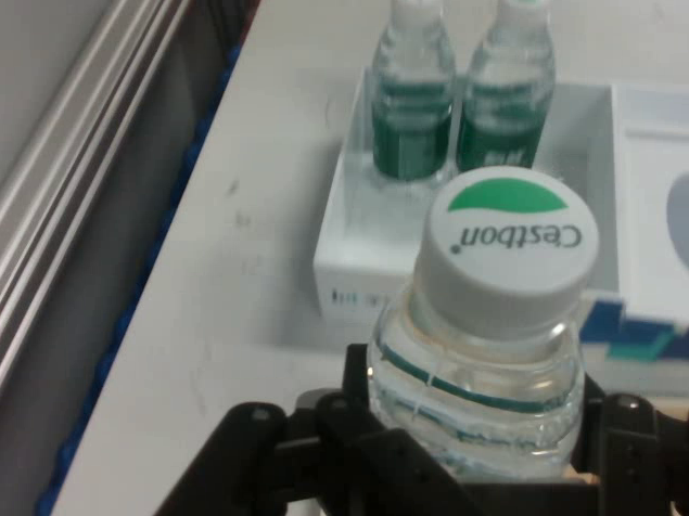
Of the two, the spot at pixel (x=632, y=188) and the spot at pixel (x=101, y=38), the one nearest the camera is the spot at pixel (x=632, y=188).
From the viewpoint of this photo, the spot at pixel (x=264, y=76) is 652mm away.
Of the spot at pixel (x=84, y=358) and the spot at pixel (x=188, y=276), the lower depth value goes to the spot at pixel (x=188, y=276).
